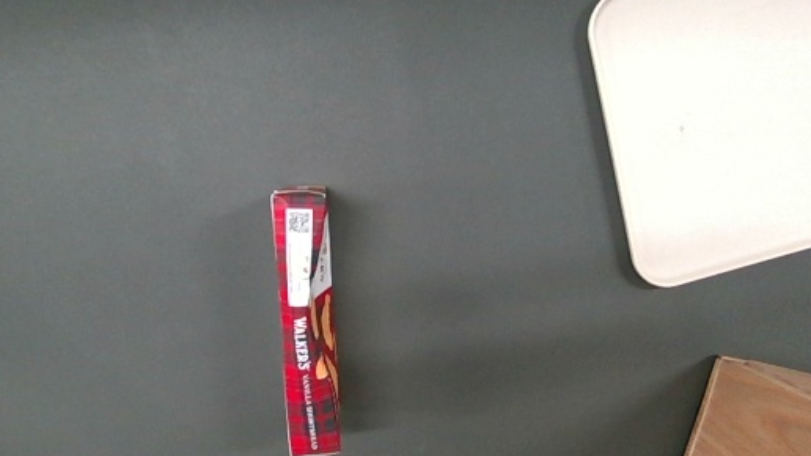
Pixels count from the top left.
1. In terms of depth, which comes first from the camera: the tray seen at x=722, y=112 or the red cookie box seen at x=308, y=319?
the red cookie box
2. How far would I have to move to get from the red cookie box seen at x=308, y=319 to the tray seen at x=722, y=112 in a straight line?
410 mm
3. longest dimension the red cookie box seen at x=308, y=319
212 mm
